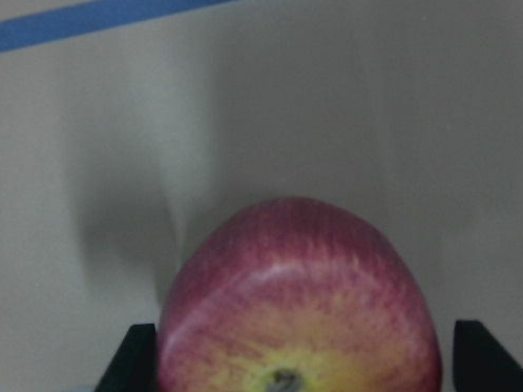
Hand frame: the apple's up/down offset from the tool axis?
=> up by 2.1 centimetres
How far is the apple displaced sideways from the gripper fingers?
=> left by 0.4 centimetres
